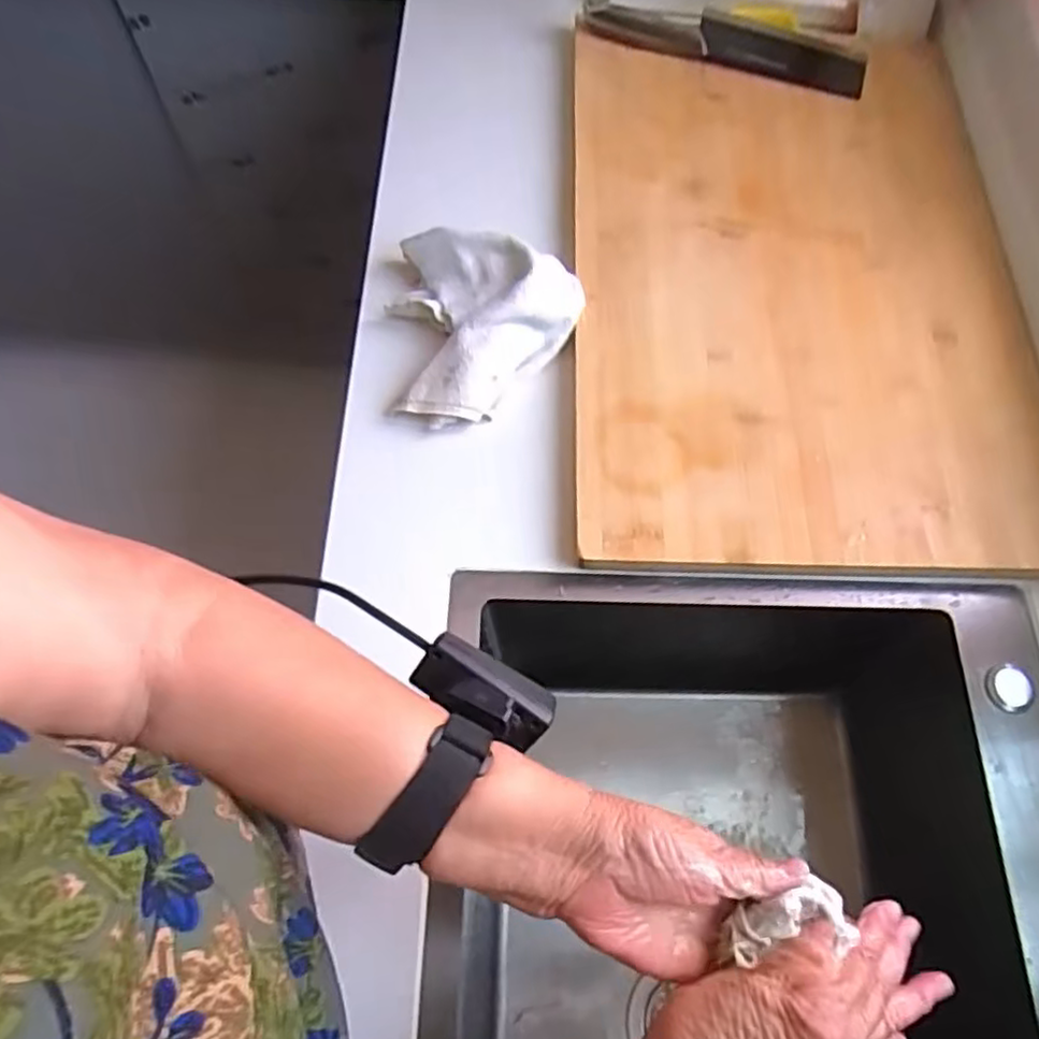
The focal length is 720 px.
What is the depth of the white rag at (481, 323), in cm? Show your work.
Edge pixels: (485, 232), (485, 422)
Actual size ≈ 15.3 cm
Apparent size = 422 - 232 = 190 px
Depth = focal length * actual size / apparent size = 720 * 15.3 / 190 = 58.0 cm
